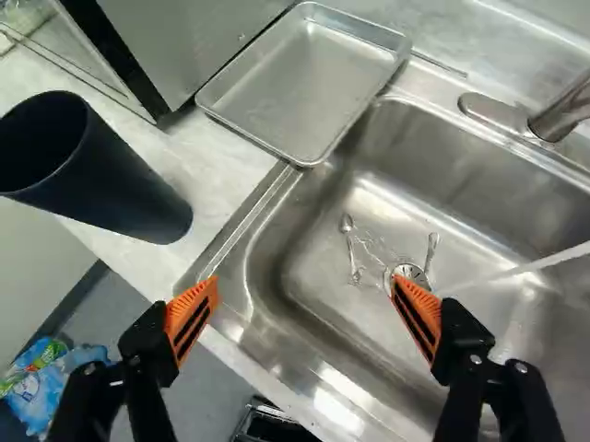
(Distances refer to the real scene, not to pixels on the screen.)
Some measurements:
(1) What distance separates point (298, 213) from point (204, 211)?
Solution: 0.145 metres
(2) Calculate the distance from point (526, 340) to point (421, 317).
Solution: 0.471 metres
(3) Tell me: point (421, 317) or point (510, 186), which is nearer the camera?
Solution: Point (421, 317)
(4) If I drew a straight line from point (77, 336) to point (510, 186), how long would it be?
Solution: 1.612 metres
